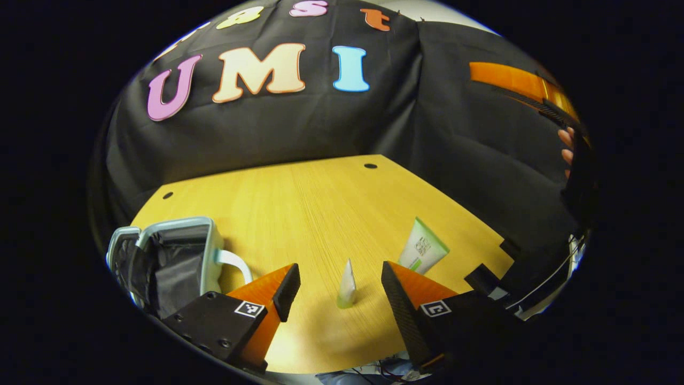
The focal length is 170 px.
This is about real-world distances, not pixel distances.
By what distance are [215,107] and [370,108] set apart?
631mm

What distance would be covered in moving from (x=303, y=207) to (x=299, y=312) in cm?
27.7

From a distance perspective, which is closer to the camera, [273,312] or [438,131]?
[273,312]

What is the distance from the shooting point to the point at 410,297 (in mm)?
81

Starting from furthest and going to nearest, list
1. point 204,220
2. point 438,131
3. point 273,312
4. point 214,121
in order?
1. point 438,131
2. point 214,121
3. point 204,220
4. point 273,312

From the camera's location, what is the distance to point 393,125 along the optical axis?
2.413ft

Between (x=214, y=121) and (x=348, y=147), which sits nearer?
(x=214, y=121)

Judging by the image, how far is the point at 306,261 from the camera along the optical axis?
0.267 metres

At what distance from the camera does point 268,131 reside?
0.565 metres

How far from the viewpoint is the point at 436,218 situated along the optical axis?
1.254 feet

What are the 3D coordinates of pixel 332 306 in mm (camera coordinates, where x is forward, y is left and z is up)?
(194, 14, -175)

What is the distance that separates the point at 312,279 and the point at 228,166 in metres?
0.616

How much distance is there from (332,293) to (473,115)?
0.964 meters

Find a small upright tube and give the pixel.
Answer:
(347, 283)

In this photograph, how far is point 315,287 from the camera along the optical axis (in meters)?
0.222

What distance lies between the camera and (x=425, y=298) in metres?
0.077

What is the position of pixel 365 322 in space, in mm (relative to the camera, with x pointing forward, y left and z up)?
(170, -32, -192)

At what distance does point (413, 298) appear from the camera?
0.079 metres

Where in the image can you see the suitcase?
(176, 256)

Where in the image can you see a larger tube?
(424, 252)
